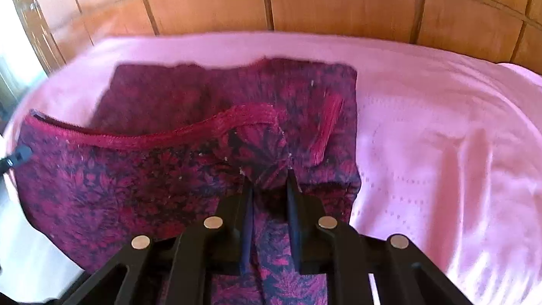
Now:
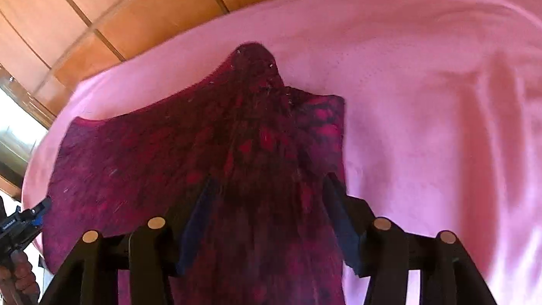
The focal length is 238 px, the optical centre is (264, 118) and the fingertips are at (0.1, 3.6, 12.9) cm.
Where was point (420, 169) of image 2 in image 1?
[407, 191]
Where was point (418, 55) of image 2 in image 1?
[423, 116]
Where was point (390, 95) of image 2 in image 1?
[395, 139]
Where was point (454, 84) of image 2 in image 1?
[442, 143]
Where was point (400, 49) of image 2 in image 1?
[411, 108]
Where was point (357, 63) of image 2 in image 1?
[377, 108]
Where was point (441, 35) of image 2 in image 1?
[444, 107]
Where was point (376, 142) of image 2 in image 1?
[381, 167]
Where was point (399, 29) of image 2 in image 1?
[414, 92]
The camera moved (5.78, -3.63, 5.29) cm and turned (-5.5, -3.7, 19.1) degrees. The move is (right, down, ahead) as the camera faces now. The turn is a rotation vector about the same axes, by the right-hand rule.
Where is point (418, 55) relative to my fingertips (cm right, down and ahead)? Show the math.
Same point in image 1: (423, 116)
Lens distortion: large, but it mostly cancels out here
Corrected for the turn = (423, 116) rotated by (5.5, 3.7, -19.1) degrees = (435, 35)
Disparity in y = 35 - 55 = -20 px
Pixels from centre = 35 - 118 = -83 px
Depth = (focal length * move down - pixels from centre * move ahead) / disparity = (238 * (-3.63) - (-83) * 5.29) / (-20) = (-863.94 - (-439.07)) / (-20) = -424.87 / (-20) = 21.2 cm
Right of the camera ≈ 16.7 cm
Down from the camera ≈ -6.8 cm
Offset = (right, down, depth) - fingertips = (16.7, -6.8, 21.2) - (0.1, 3.6, 12.9) = (16.6, -10.4, 8.3) cm
Between the fingers? no
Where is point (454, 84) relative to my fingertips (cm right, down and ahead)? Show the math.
Same point in image 1: (442, 143)
Lens distortion: too large to triangulate
Estimated depth ≈ 16.6 cm
Right of the camera ≈ 17.5 cm
Down from the camera ≈ -3.2 cm
Offset = (right, down, depth) - fingertips = (17.5, -3.2, 16.6) - (0.1, 3.6, 12.9) = (17.4, -6.8, 3.7) cm
Between the fingers? no
